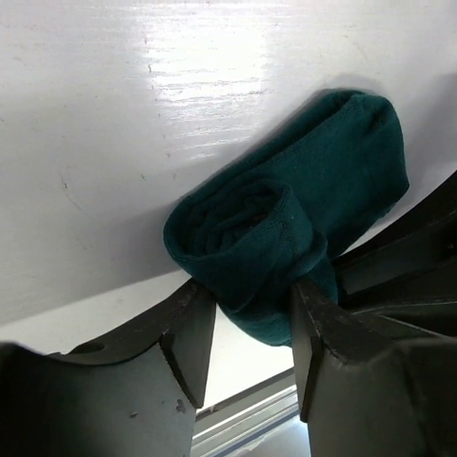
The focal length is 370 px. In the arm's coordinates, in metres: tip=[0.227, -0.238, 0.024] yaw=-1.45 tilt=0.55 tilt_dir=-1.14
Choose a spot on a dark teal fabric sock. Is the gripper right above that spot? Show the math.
Dark teal fabric sock: pixel (269, 221)
Going straight down, the gripper lands at: (250, 274)
Offset right in the image ≈ 0.007 m
Offset up in the image ≈ 0.026 m
Image right, in the arm's axes = (cos(yaw), sin(yaw)) = (cos(-1.45), sin(-1.45)) = (0.121, -0.993)
Image up, in the arm's axes = (-sin(yaw), cos(yaw)) = (0.993, 0.121)
Move = offset right · image right + offset up · image up = 0.007 · (0.121, -0.993) + 0.026 · (0.993, 0.121) = (0.027, -0.004) m
Goal = tip + move = (0.227, -0.238) + (0.027, -0.004) = (0.254, -0.242) m
Length of the move = √(0.027² + (-0.004)²) = 0.027 m
Lined up (within 0.02 m)? 0.027 ≥ 0.02, so no
